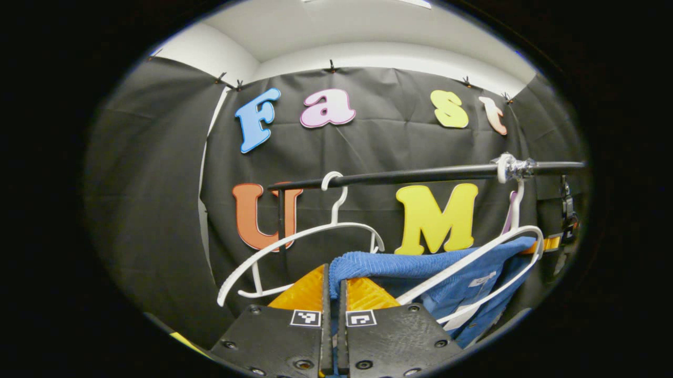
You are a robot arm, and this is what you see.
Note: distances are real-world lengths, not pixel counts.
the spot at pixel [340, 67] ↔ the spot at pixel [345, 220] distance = 80.4 cm
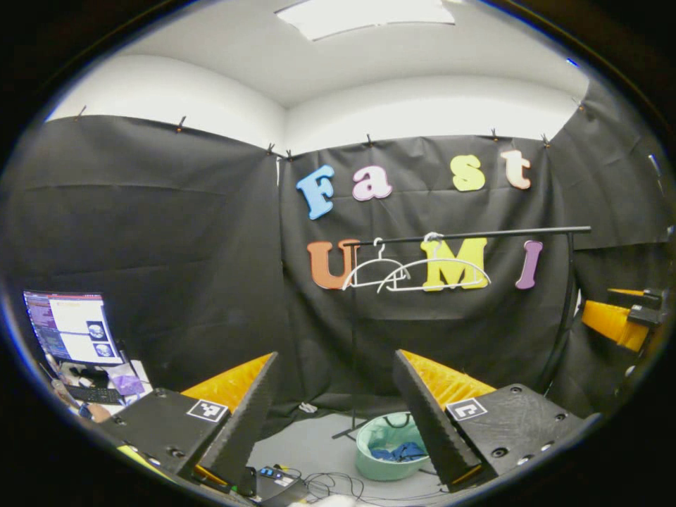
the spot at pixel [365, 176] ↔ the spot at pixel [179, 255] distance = 103.5 cm
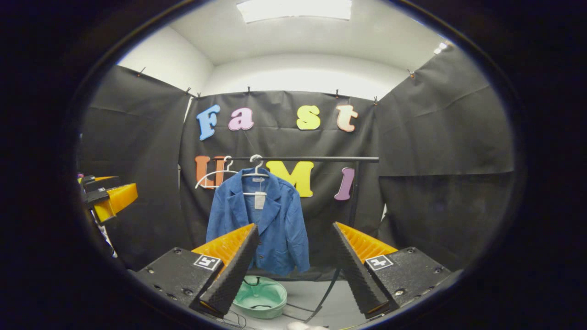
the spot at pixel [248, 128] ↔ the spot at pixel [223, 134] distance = 23.2 cm
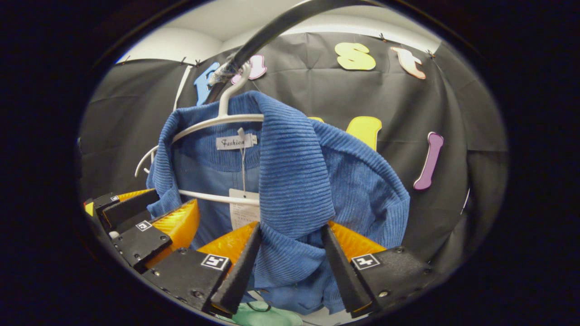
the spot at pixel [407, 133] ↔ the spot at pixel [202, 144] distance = 67.0 cm
